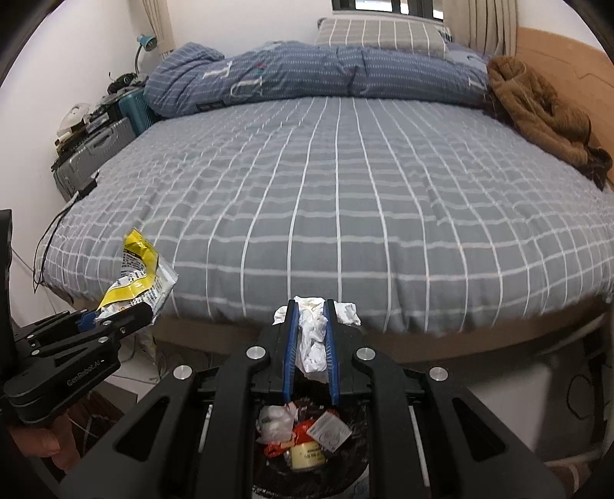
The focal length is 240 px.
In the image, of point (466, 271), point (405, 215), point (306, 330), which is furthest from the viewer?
point (405, 215)

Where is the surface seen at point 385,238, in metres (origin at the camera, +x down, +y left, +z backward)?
(-0.012, -0.074, -0.234)

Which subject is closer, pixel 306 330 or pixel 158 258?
pixel 306 330

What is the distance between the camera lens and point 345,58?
2.159 ft

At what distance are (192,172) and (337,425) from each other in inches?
23.38

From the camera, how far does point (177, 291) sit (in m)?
0.241

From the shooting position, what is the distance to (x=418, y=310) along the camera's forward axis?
217 mm

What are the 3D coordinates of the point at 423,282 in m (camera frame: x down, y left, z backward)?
(0.032, -0.110, -0.217)

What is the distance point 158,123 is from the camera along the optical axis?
0.905m

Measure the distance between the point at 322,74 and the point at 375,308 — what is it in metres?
0.853

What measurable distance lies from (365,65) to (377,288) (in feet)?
2.818

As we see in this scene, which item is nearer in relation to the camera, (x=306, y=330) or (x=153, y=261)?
(x=306, y=330)

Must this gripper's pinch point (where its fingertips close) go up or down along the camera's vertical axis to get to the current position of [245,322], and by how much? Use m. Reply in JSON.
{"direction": "down", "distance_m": 0.043}

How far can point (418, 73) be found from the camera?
2.108ft

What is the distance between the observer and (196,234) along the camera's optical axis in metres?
0.267

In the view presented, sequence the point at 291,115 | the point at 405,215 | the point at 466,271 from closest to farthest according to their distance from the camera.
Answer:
the point at 466,271 → the point at 405,215 → the point at 291,115

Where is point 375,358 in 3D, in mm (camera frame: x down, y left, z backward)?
(36, -21, -70)

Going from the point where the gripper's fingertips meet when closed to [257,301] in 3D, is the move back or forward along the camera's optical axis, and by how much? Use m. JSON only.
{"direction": "forward", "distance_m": 0.102}

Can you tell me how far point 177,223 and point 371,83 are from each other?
82.7cm

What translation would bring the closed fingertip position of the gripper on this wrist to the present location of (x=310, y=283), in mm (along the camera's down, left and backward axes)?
(-5, 3, -95)

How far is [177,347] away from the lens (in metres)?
0.686

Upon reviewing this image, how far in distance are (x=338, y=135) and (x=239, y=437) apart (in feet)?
1.646

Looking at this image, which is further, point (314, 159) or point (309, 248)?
point (314, 159)

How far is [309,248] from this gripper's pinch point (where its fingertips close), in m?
0.113

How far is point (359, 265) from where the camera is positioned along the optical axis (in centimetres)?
22.3

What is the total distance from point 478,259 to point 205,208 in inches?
13.95

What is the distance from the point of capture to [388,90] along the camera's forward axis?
0.714 metres
